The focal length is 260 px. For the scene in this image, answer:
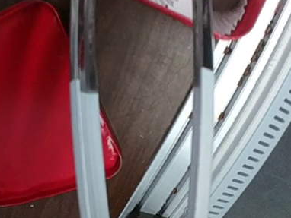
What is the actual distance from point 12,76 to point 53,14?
0.071 metres

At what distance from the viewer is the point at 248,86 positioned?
24.2 cm

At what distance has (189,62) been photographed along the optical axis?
0.748ft

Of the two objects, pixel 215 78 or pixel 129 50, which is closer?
pixel 129 50

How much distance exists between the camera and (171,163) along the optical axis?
0.268 metres

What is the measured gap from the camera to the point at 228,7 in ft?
0.612

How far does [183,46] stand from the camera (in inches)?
8.71

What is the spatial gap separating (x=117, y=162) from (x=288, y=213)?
0.274m

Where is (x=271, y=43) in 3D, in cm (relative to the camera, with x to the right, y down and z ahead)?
(12.4, -6.4, 22.6)

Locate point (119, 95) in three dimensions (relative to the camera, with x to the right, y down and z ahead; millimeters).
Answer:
(-24, -12, 234)

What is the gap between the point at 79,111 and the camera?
64 millimetres

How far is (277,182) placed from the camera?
11.61 inches

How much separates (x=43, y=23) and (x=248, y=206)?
0.320 m

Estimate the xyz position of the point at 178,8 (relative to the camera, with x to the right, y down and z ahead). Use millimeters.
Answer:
(26, -77, 185)

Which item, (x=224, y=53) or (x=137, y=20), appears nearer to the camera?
(x=137, y=20)

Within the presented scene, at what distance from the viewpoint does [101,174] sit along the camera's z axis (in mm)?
63

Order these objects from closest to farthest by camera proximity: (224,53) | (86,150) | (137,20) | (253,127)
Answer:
1. (86,150)
2. (137,20)
3. (224,53)
4. (253,127)

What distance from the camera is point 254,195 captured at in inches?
11.79

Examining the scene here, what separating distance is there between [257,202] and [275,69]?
0.590 ft

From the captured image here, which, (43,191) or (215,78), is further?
(43,191)

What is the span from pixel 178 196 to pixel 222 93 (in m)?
0.131

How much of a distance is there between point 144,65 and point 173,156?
0.103 m

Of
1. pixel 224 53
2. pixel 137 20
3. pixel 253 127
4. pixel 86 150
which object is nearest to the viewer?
pixel 86 150
